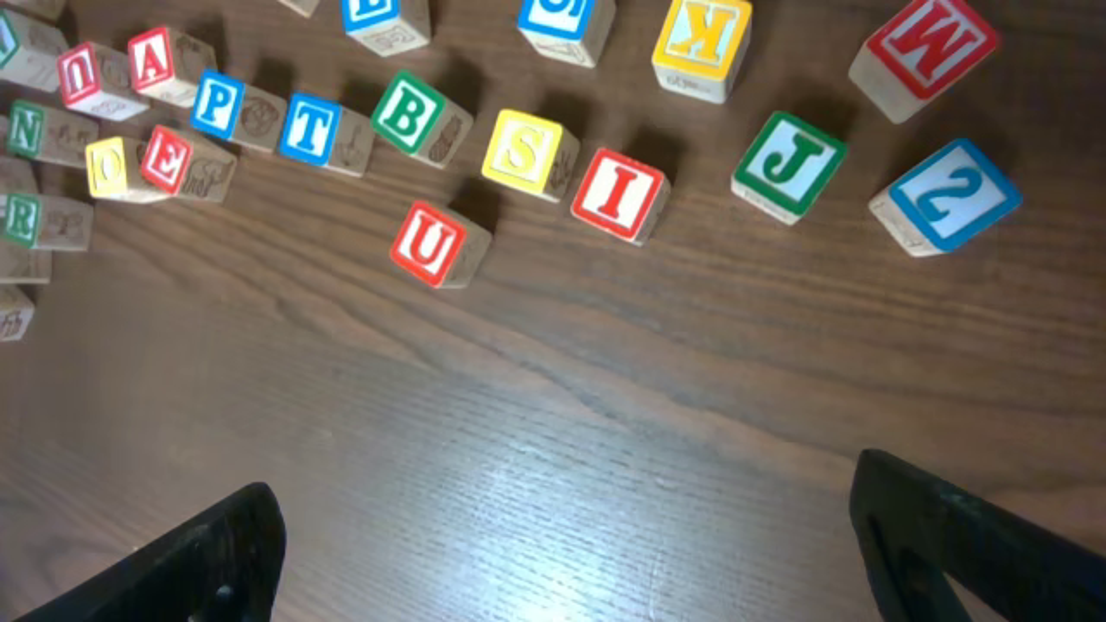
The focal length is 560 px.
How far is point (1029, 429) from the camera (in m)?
0.21
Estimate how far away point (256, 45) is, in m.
0.32
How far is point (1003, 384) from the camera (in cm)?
21.3
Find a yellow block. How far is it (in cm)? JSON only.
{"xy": [524, 145], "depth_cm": 23.7}
